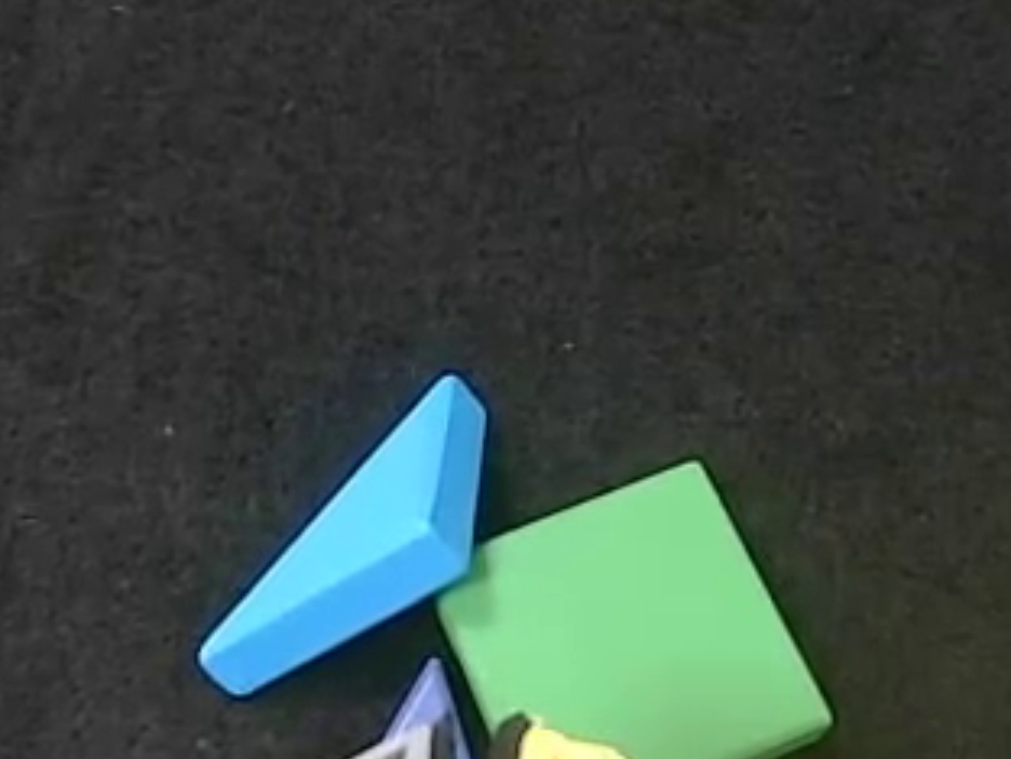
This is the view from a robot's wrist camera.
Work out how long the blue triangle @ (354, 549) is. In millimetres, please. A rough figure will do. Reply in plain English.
The estimate for the length of the blue triangle @ (354, 549) is 40 millimetres.

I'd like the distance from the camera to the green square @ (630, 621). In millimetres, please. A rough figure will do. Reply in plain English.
In camera coordinates, the green square @ (630, 621) has a depth of 168 millimetres.

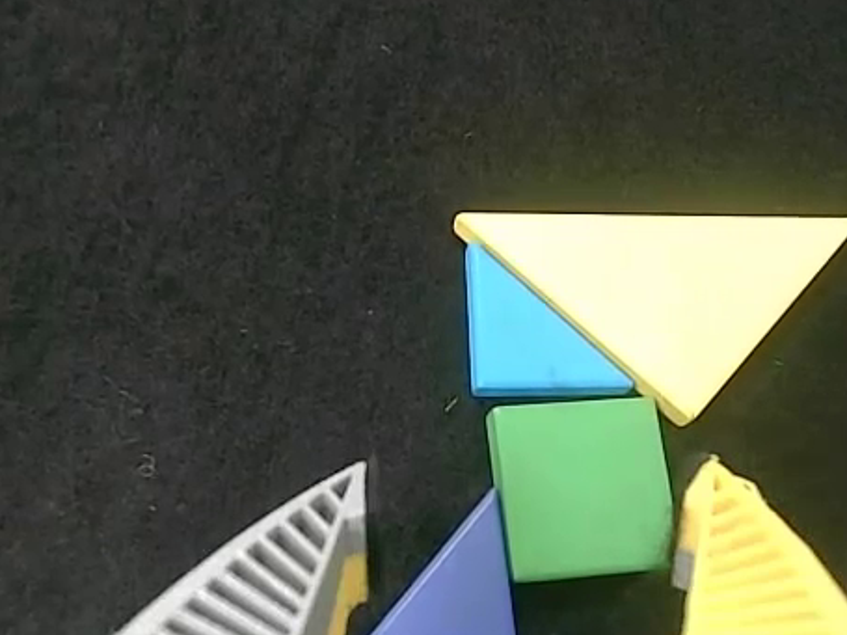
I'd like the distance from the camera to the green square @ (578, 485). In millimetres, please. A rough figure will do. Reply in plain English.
In camera coordinates, the green square @ (578, 485) has a depth of 172 millimetres.

